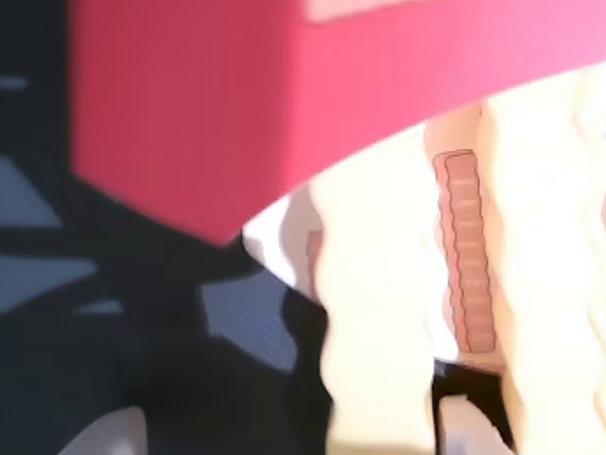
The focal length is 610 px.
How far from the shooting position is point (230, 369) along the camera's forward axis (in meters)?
0.073

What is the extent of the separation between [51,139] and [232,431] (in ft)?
0.130

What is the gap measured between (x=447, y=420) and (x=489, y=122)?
0.106 feet

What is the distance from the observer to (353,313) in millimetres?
57

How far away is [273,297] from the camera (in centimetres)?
7.0

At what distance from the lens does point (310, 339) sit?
7.1 centimetres

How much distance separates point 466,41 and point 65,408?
6.8 centimetres

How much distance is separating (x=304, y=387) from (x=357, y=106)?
0.050 meters

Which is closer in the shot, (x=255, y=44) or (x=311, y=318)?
(x=255, y=44)

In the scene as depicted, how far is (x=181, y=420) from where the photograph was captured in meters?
0.075

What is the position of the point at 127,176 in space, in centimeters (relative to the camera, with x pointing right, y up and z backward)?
(-1.1, 0.3, -3.9)

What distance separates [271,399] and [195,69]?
0.162ft

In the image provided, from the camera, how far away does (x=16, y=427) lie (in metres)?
0.078

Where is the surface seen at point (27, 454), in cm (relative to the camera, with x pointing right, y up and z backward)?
(-3.4, -2.8, -7.9)

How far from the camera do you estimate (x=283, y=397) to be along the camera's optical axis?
0.074m

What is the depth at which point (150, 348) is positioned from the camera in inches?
2.88

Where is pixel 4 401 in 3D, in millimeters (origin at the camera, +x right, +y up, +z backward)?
(-36, -21, -77)

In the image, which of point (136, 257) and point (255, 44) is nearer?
point (255, 44)

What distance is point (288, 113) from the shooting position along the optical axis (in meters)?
0.031
